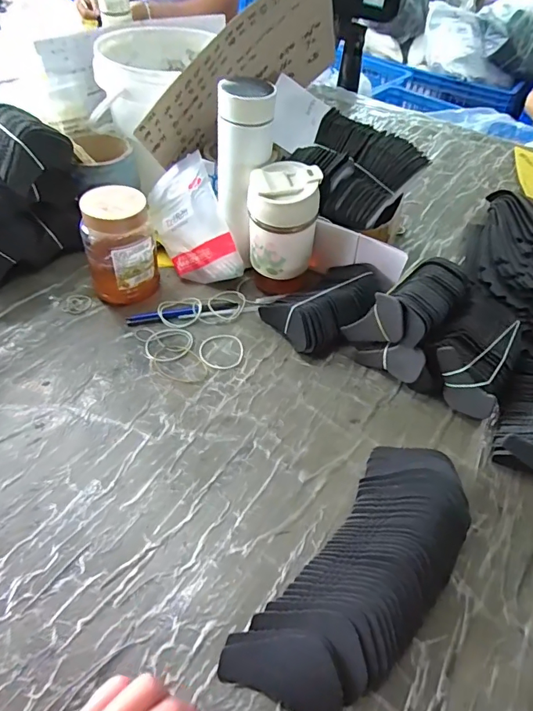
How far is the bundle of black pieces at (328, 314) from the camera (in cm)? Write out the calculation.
Opposite edges: (374, 268), (295, 351)
Real size ≈ 14.4 cm
Size in pixels = √((374 − 295)² + (351 − 268)²) = 115 px
Focal length ≈ 450 px
Depth = focal length × real size / size in pixels = 450 × 14.4 / 115 = 56.3 cm
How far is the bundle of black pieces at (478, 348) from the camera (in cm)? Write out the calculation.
Opposite edges: (500, 303), (451, 408)
Real size ≈ 13.2 cm
Size in pixels = √((500 − 451)² + (408 − 303)²) = 116 px
Depth = focal length × real size / size in pixels = 450 × 13.2 / 116 = 51.2 cm
